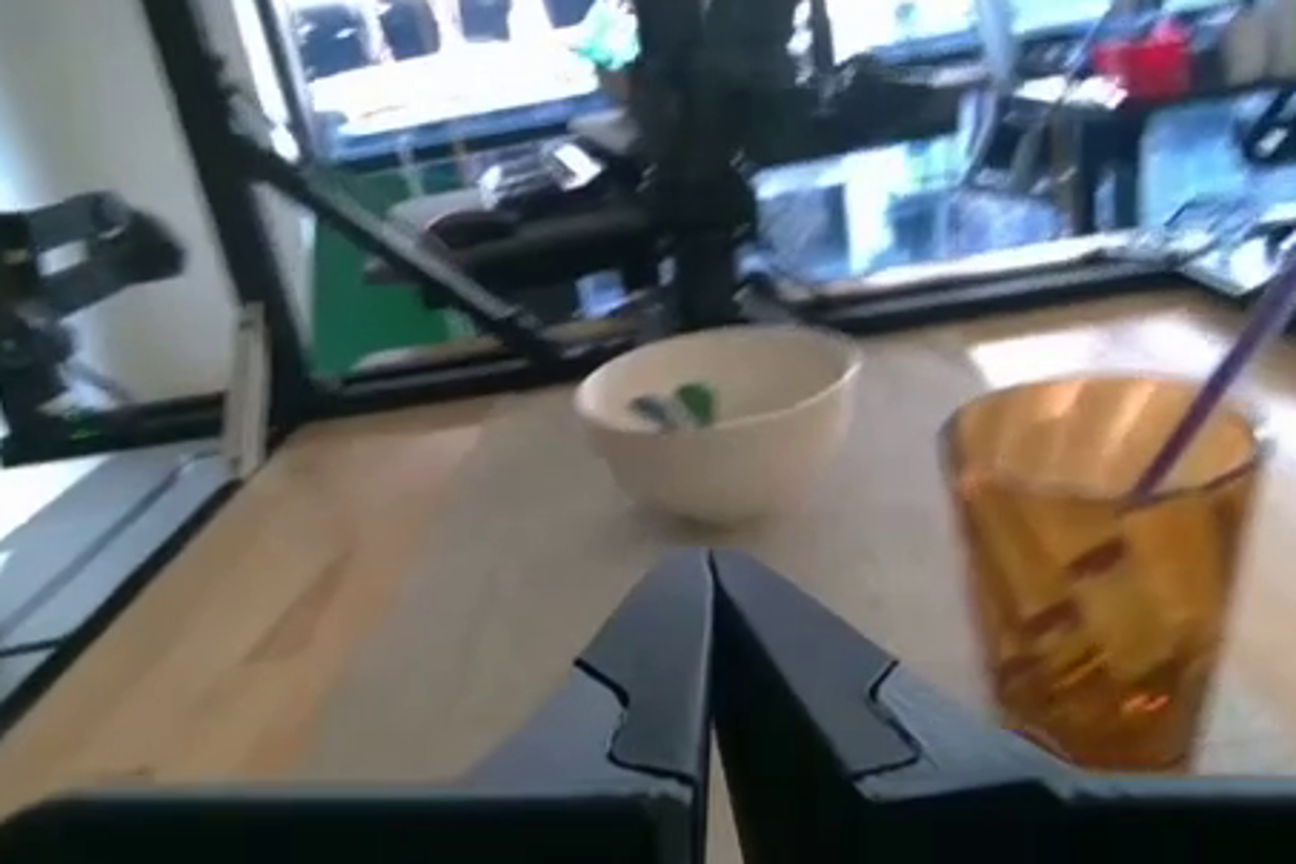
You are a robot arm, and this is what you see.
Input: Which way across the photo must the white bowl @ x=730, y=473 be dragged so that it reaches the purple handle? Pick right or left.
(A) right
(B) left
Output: (A) right
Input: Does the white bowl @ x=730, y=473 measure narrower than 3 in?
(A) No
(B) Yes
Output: (A) No
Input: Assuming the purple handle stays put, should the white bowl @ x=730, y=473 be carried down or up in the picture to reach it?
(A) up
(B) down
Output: (A) up
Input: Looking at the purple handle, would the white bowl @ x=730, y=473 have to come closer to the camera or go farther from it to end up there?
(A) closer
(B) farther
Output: (A) closer
